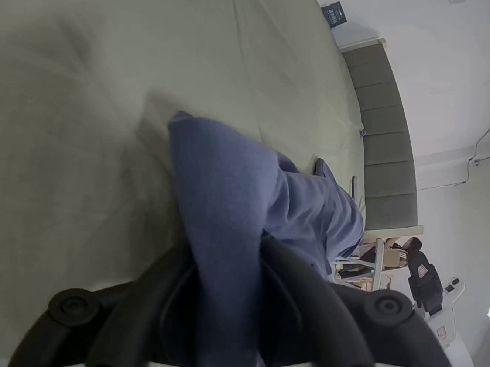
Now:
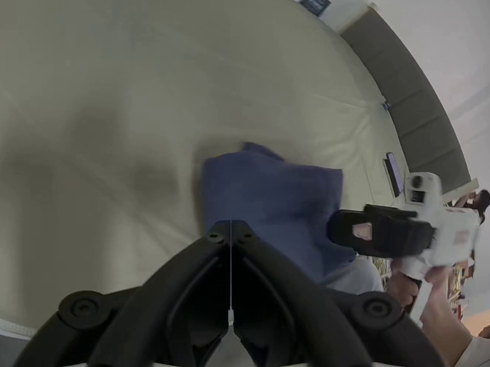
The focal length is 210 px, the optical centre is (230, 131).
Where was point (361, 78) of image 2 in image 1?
[351, 100]
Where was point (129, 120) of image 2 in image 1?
[198, 50]
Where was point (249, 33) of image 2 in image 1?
[295, 17]
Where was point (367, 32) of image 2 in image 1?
[367, 62]
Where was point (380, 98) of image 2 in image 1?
[360, 124]
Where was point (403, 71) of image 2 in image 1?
[388, 109]
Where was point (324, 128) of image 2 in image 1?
[327, 136]
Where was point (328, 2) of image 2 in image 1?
[344, 20]
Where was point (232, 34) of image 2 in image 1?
[285, 11]
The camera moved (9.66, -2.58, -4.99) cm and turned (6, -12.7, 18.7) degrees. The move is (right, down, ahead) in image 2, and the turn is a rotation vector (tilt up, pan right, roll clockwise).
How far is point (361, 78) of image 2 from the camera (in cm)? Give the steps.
In image 1: (351, 100)
Lens distortion: too large to triangulate
Depth by eye ≈ 82.7 cm
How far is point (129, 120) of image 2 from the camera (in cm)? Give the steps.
In image 1: (198, 50)
Lens distortion: too large to triangulate
Depth by eye ≈ 19.7 cm
